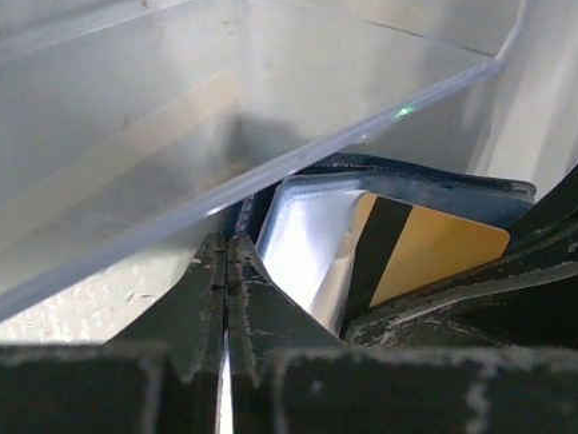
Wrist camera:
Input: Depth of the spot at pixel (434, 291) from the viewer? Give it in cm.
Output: 19.7cm.
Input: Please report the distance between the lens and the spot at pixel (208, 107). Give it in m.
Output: 0.132m.
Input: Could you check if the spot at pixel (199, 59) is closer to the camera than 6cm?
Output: No.
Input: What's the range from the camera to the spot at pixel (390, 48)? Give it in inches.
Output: 6.8in.
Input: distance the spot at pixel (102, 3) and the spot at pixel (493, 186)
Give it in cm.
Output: 16.6cm.
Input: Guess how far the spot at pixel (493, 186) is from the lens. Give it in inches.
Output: 8.8in.
